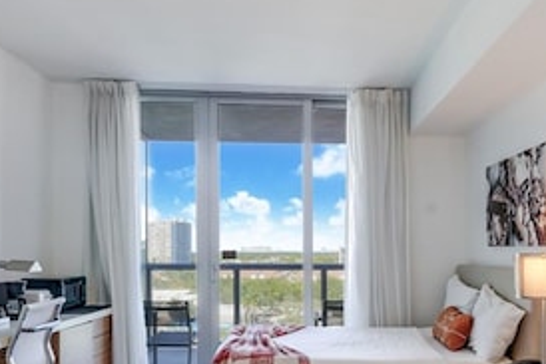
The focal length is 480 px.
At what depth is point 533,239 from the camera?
2.86 m

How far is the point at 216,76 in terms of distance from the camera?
14.4 feet

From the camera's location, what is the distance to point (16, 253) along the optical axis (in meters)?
4.18

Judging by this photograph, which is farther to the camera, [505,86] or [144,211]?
[144,211]

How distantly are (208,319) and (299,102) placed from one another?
225 centimetres

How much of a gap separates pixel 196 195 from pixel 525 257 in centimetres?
309

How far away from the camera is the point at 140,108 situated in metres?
4.80

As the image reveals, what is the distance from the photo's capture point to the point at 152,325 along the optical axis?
4631 millimetres

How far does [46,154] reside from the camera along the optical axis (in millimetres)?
4699

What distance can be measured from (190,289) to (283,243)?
3.23ft

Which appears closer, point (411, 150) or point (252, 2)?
point (252, 2)

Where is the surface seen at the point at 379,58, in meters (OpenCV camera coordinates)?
(0.87, -0.93, 3.80)

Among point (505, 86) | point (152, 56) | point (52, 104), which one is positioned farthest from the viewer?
point (52, 104)

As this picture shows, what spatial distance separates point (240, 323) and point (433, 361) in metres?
2.36

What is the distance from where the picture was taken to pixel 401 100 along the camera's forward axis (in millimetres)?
4472

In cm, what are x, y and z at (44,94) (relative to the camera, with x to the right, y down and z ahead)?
(-192, -70, 474)

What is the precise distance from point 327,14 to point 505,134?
1593mm

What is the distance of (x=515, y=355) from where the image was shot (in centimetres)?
278

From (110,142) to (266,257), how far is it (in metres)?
1.70

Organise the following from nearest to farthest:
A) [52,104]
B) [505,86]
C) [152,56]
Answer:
[505,86] < [152,56] < [52,104]

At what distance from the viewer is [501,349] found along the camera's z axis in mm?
2713

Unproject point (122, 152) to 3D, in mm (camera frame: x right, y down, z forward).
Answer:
(-1259, -212, 4573)
